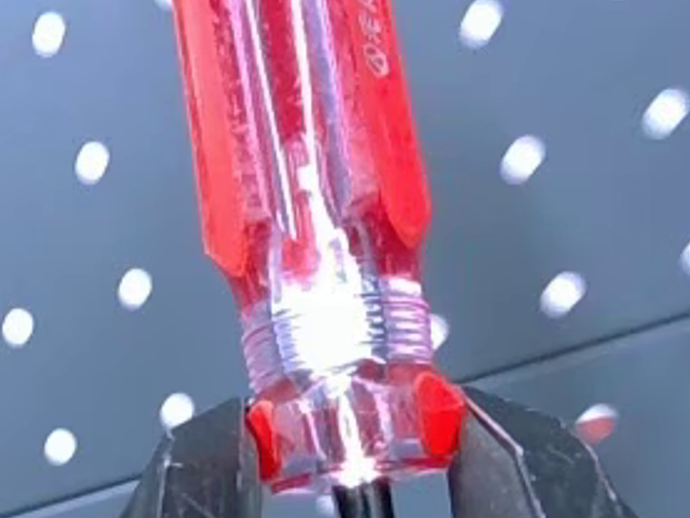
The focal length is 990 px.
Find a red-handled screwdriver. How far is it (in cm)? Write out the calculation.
Location: (307, 160)
Endpoints: (247, 362), (429, 332)
Apparent span = sqrt((429 - 247)**2 + (362 - 332)**2) = 184 px
Actual span ~ 2.0 cm
Depth = focal length * actual span / apparent span = 990 * 2.0 / 184 = 10.8 cm
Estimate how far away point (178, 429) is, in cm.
9.4
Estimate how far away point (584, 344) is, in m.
0.178
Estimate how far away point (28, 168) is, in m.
0.184
